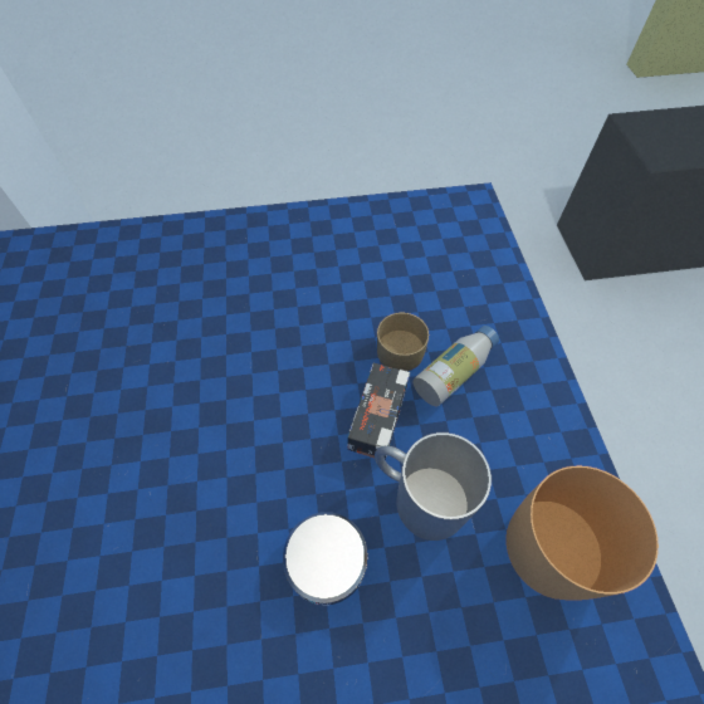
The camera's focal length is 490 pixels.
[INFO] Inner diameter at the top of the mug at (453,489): 0.078 meters
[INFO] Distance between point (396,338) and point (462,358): 0.099 meters
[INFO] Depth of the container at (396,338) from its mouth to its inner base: 0.037 meters
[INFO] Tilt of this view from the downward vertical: 32°
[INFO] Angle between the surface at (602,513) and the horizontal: 87°
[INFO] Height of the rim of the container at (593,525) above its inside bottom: 0.102 meters
